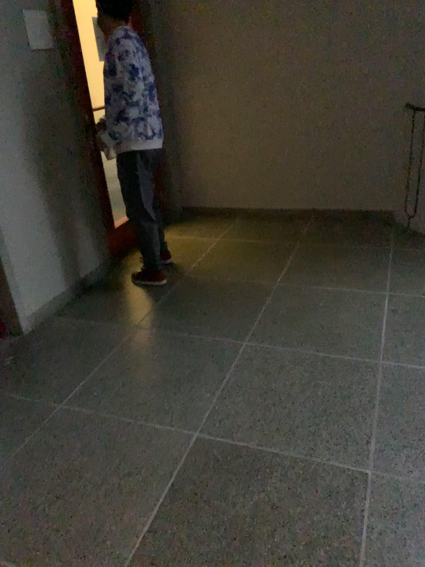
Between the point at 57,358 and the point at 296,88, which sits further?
the point at 296,88

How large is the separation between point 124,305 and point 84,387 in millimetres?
829

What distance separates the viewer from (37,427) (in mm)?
2027

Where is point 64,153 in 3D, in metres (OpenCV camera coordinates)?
(-0.95, -0.80, 3.04)

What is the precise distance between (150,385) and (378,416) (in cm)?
102

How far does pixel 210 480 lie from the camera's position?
66.9 inches

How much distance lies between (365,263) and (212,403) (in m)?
1.72

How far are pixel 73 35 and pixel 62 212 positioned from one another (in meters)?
1.19

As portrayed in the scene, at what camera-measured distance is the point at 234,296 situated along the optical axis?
9.80ft

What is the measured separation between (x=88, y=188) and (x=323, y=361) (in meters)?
2.02

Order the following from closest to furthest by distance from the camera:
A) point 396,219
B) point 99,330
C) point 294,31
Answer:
point 99,330
point 294,31
point 396,219

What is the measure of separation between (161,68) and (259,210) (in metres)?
1.51

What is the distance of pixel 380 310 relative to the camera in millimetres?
2693

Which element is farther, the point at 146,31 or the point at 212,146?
the point at 212,146

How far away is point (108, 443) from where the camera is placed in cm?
191

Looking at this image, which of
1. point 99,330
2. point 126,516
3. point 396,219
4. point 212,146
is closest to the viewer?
point 126,516

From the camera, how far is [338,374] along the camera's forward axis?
7.20ft

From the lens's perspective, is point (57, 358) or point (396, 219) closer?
point (57, 358)

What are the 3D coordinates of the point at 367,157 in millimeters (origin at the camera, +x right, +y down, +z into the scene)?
(1290, -992, 3912)

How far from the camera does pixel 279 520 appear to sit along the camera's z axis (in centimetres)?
154

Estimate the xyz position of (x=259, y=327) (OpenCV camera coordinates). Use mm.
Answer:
(264, 280, 2625)

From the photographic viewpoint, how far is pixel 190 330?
2666 millimetres

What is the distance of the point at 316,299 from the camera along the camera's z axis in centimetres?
287
